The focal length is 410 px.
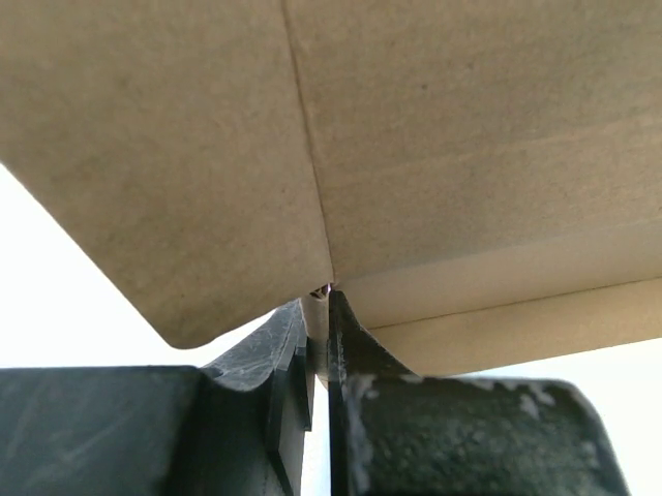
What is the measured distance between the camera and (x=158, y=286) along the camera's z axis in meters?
0.076

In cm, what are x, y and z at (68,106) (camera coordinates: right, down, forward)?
(-3.4, -1.9, 5.2)

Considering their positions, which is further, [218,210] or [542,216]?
[542,216]

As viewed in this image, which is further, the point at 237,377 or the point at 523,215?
the point at 523,215

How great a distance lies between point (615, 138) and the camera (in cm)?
8.3

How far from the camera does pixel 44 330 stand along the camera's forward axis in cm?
21.6

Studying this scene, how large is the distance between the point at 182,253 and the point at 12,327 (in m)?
0.210

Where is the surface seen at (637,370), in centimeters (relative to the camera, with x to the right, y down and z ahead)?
(14.7, 5.8, 19.5)

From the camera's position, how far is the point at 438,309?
0.622 feet

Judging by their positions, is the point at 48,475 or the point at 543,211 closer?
the point at 48,475

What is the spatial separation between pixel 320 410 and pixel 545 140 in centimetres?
15.9

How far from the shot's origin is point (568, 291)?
19.8cm

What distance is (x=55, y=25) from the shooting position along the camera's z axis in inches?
1.88

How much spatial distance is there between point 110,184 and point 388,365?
0.059 metres

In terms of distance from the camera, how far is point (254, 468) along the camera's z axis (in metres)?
0.057

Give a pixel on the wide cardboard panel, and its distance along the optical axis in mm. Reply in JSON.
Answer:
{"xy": [414, 155], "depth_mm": 79}

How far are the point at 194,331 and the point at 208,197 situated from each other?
0.110 feet

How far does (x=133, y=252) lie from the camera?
6.9cm
